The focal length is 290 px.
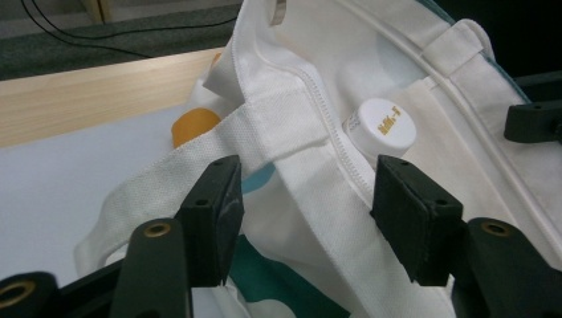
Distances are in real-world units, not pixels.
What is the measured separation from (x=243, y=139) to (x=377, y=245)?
0.06 m

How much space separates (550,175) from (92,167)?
0.32 m

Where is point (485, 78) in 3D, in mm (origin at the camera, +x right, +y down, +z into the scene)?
(123, -48, 171)

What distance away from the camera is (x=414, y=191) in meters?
0.07

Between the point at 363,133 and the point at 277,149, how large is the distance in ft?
0.17

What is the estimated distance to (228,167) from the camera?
8.6 centimetres

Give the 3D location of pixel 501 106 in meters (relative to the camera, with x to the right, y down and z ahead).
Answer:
(0.128, -0.031, 0.166)

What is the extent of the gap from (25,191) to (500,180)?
0.33m

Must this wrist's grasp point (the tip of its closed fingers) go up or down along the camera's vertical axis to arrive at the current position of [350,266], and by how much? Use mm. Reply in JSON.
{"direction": "down", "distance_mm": 27}

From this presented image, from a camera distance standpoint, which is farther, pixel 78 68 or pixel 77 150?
pixel 78 68

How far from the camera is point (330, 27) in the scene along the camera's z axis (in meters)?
0.19

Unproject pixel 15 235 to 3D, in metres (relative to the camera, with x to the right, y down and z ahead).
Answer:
(-0.191, 0.055, 0.205)

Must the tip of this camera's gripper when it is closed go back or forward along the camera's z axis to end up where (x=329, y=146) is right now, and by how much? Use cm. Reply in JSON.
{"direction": "back", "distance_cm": 1.8}

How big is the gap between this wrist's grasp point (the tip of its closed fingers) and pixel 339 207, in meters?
0.02

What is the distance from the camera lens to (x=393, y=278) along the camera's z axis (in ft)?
0.30

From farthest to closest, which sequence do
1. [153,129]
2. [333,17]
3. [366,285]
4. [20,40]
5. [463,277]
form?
1. [20,40]
2. [153,129]
3. [333,17]
4. [366,285]
5. [463,277]

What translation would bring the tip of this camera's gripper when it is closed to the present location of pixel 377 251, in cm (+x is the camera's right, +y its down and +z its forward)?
(2.2, 2.3, -2.0)

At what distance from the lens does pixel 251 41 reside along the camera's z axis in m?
0.11

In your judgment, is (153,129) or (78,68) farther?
(78,68)

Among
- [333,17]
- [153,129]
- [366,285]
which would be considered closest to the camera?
[366,285]

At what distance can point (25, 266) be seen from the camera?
0.647ft

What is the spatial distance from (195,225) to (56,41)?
58.12 inches

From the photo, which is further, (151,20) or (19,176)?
(151,20)

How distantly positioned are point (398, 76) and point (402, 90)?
11 millimetres

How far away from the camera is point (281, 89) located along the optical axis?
0.10 m

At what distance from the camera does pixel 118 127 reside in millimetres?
273

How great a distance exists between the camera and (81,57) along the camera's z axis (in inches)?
45.00
